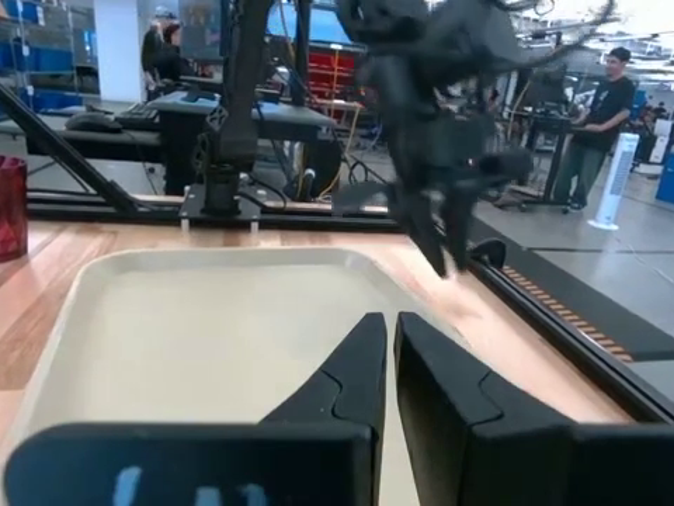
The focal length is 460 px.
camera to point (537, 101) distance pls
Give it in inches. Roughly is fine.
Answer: 183 inches
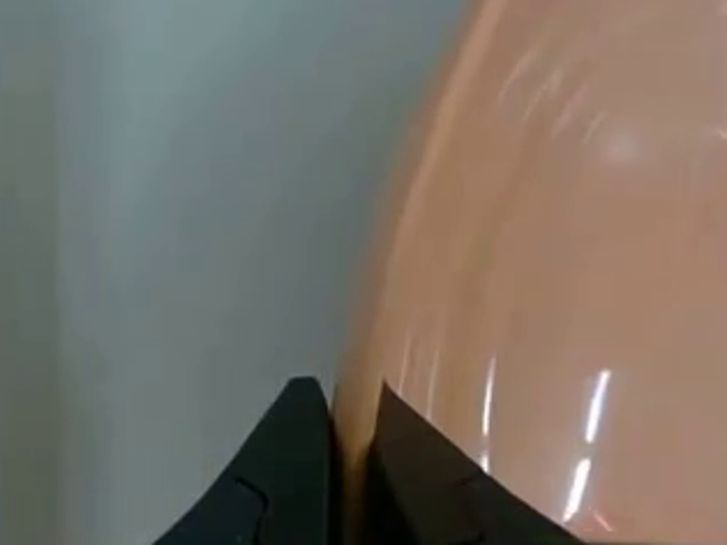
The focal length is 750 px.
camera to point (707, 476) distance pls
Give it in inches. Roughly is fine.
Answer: 6 inches
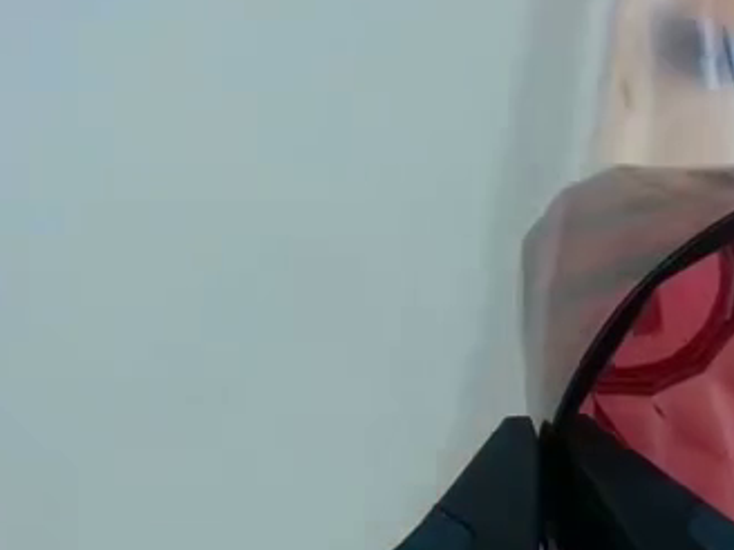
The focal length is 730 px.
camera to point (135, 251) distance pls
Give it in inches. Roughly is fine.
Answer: 13 inches
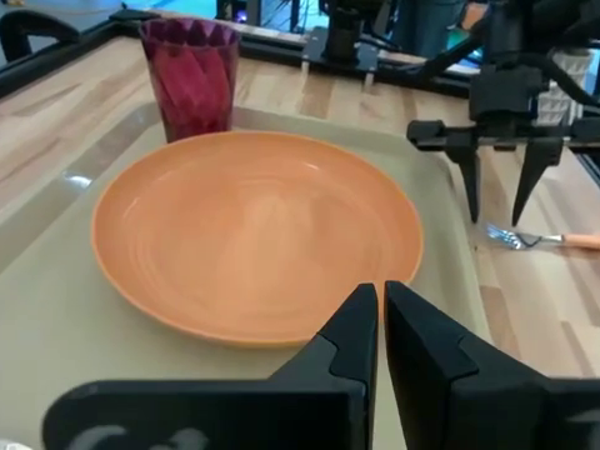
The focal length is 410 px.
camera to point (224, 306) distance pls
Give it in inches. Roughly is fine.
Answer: 11 inches
